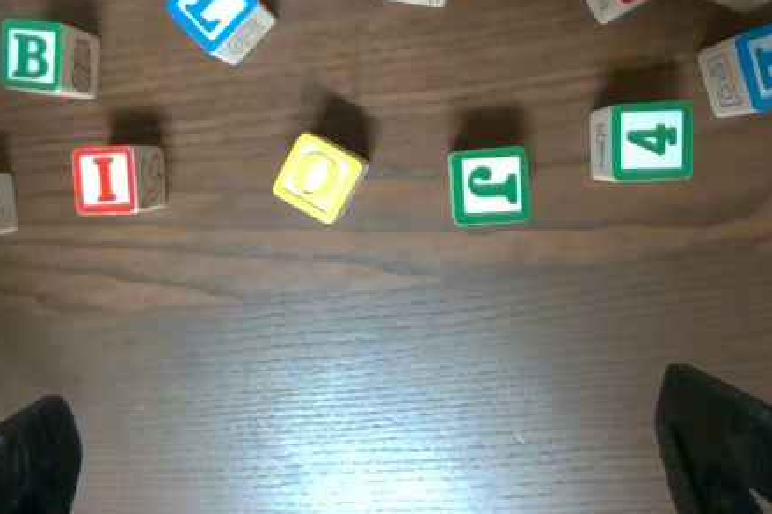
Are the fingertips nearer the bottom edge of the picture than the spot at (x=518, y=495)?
no

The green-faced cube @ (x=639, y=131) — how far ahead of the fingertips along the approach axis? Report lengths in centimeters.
14.6 cm

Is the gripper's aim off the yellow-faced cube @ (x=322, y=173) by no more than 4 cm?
yes

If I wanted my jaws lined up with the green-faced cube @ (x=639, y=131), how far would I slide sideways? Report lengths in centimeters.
11.2 cm to the right

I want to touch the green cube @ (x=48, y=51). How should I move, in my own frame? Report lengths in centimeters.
13.4 cm to the left, 3.6 cm up and 18.6 cm forward

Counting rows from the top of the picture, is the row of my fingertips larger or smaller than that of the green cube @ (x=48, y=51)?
larger

